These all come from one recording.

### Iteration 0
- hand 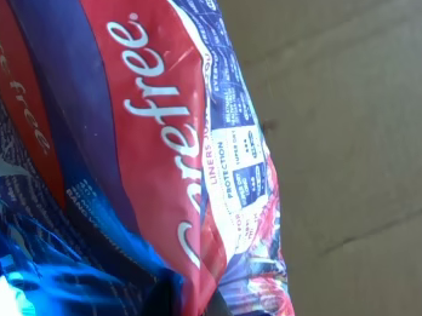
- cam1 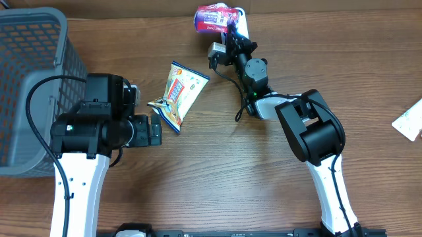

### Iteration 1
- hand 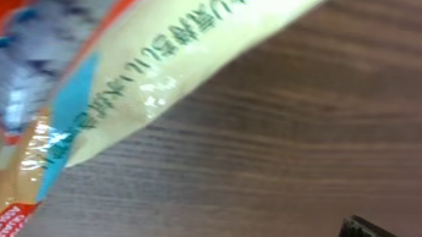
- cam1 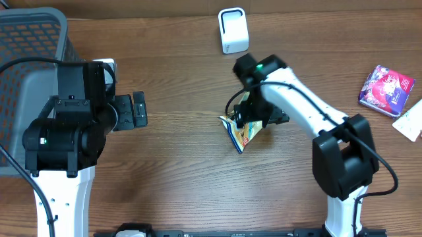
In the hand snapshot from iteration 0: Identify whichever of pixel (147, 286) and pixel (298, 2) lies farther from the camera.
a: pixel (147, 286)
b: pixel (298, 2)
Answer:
b
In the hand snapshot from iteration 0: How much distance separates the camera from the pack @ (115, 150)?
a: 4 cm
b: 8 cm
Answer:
b
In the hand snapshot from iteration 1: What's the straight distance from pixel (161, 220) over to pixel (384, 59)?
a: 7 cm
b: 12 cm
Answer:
b
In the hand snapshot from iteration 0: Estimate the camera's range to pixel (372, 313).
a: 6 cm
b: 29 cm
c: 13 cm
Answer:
b
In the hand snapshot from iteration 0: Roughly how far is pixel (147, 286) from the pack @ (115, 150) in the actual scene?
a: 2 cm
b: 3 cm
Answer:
b
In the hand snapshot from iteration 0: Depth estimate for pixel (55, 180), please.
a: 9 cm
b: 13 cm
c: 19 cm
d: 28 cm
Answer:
a
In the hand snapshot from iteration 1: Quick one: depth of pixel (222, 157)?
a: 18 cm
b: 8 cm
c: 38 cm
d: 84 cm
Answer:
a
